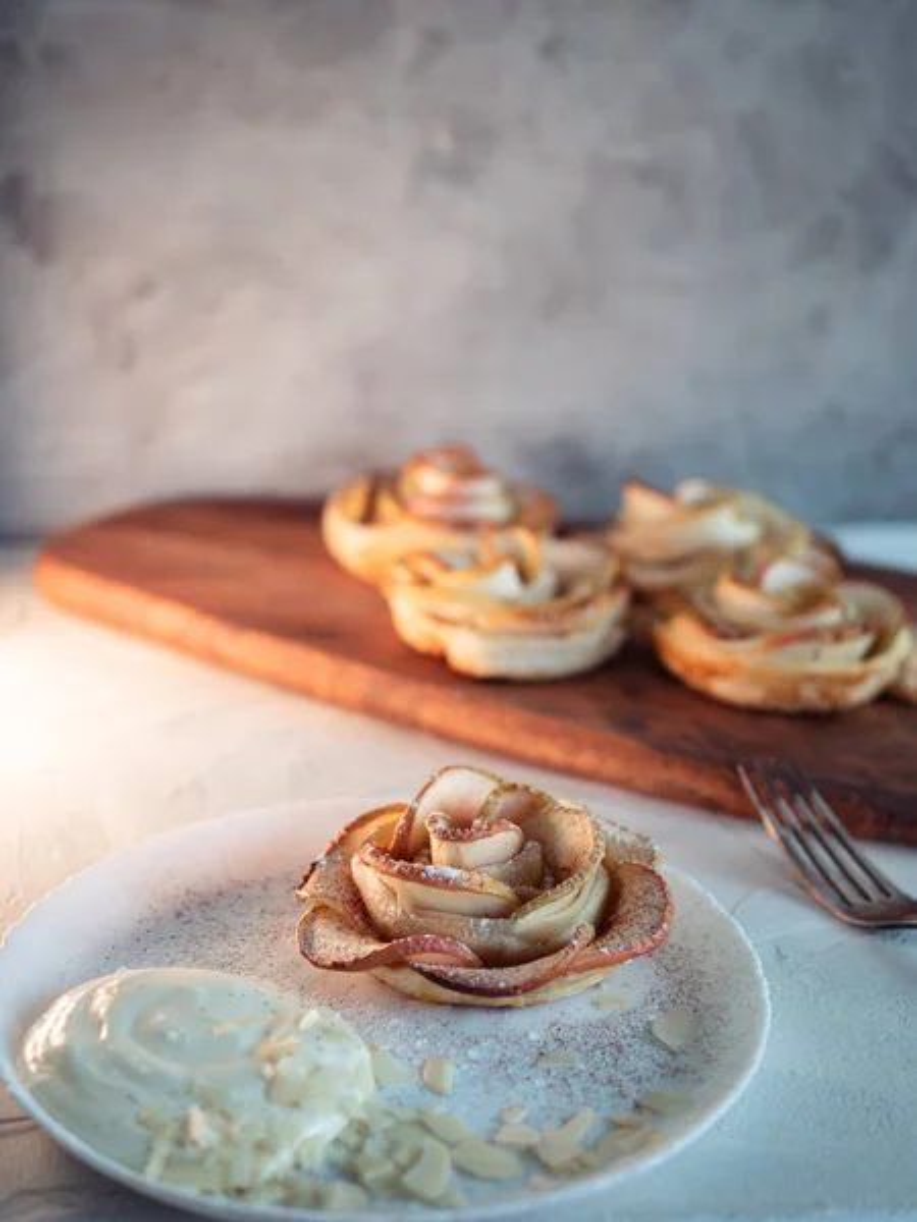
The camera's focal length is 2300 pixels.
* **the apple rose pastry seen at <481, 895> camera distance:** 52.8 cm
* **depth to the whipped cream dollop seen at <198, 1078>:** 47.2 cm
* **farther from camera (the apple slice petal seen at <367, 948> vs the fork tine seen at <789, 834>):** the fork tine
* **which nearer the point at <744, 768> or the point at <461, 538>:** the point at <744, 768>
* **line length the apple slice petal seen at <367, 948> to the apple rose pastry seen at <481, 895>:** 2.9 cm
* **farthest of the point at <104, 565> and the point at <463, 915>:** the point at <104, 565>
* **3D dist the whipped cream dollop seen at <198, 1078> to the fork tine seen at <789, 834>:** 21.9 cm
